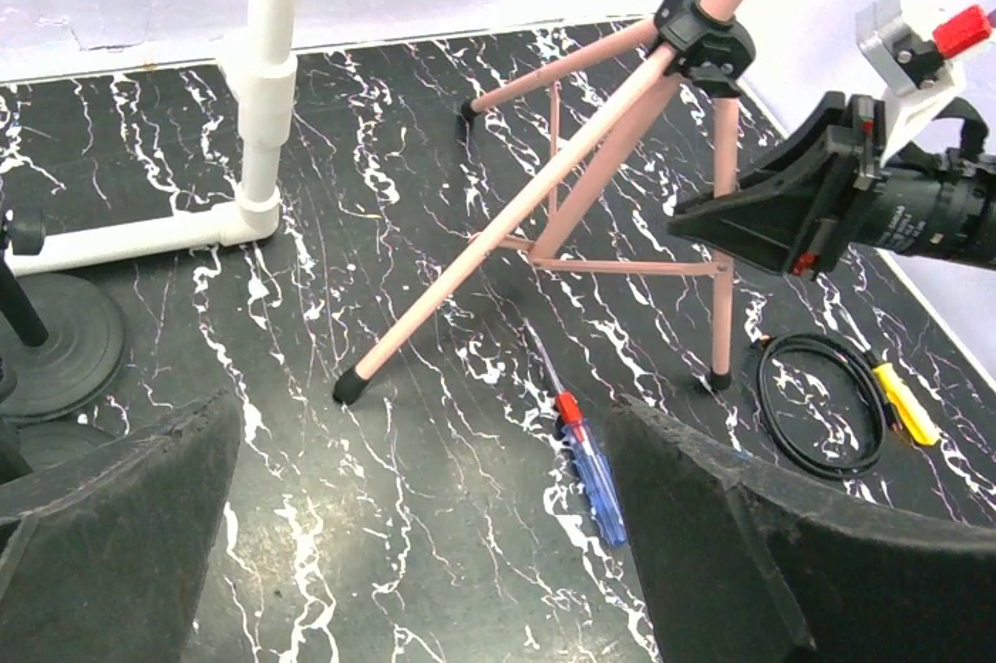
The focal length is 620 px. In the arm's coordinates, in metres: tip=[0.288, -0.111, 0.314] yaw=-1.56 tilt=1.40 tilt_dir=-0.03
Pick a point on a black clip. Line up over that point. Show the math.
Black clip: at (710, 43)
Spot straight below the gripper: (306, 574)
Offset right in the picture ≈ 0.163 m
Offset up in the picture ≈ 0.233 m
Picture right, in the arm's axes = (cos(yaw), sin(yaw)) = (cos(-1.56), sin(-1.56)) = (0.011, -1.000)
Picture up, in the arm's axes = (-sin(yaw), cos(yaw)) = (1.000, 0.011)
Move = offset right * picture right + offset up * picture up = 0.163 * (0.011, -1.000) + 0.233 * (1.000, 0.011) = (0.235, -0.160) m
New position = tip + move = (0.288, -0.111) + (0.235, -0.160) = (0.523, -0.271) m
Distance to move = sqrt(0.235^2 + (-0.160)^2) = 0.284 m
Lined up to begin with (within 0.02 m)? 0.284 >= 0.02, so no
